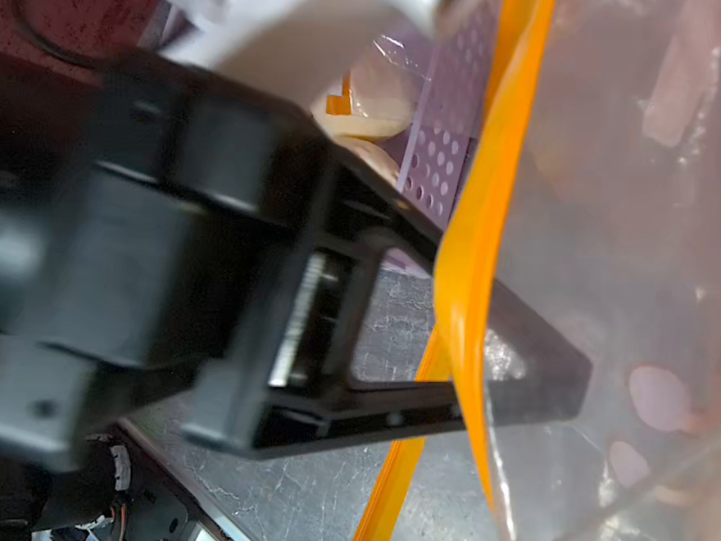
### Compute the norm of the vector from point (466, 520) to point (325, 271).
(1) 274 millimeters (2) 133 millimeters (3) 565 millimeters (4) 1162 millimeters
1

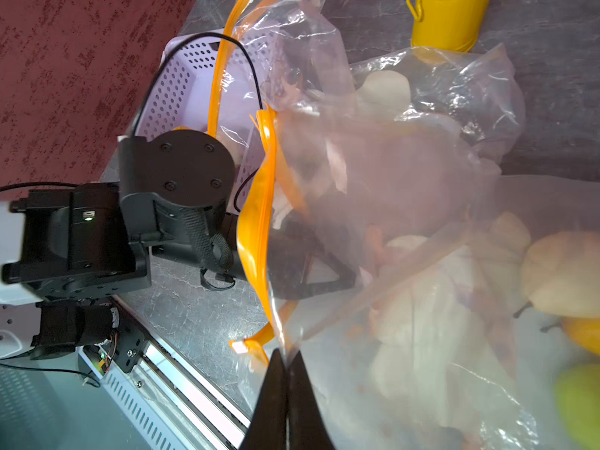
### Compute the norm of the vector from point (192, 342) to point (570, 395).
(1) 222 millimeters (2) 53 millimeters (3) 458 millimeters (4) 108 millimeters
3

